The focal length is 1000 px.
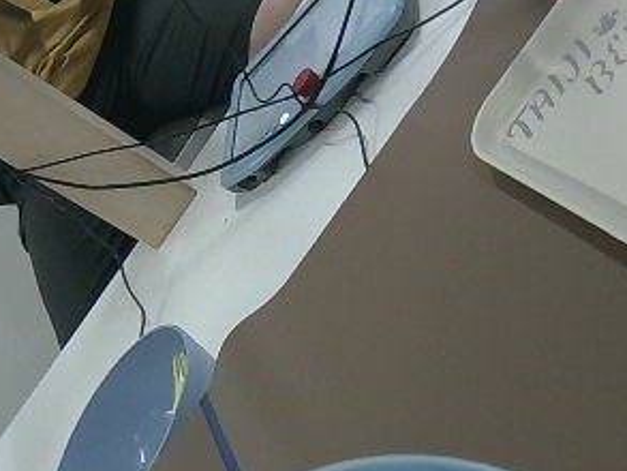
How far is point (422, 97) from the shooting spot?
657 mm

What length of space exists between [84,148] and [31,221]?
365mm

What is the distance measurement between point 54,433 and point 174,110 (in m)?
0.528

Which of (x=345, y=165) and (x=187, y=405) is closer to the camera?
(x=187, y=405)

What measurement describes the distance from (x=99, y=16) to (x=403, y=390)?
3.959ft

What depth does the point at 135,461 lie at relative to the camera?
850 millimetres

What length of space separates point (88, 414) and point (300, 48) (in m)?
0.487

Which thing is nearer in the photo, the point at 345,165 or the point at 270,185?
the point at 345,165

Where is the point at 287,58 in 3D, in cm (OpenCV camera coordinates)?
(-2.9, -20.0, 115.2)

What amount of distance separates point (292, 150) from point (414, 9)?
0.193 metres

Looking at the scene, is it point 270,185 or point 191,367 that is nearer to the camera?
point 191,367

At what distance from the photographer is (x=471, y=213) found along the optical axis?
540mm

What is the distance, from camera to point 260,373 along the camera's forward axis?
2.093 feet

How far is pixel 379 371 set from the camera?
53.0cm

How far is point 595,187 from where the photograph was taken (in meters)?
0.464

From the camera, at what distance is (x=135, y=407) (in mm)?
873

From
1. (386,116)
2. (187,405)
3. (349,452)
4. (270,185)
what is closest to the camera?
(349,452)

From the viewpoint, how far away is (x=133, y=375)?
34.52 inches

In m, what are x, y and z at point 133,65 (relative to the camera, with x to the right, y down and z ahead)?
(-0.270, -0.255, 1.531)

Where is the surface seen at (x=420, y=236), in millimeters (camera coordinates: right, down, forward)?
(61, 1, 569)

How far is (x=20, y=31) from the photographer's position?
1566mm

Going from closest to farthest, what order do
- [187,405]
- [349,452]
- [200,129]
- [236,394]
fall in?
1. [349,452]
2. [236,394]
3. [187,405]
4. [200,129]

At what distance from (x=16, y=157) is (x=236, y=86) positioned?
276 millimetres
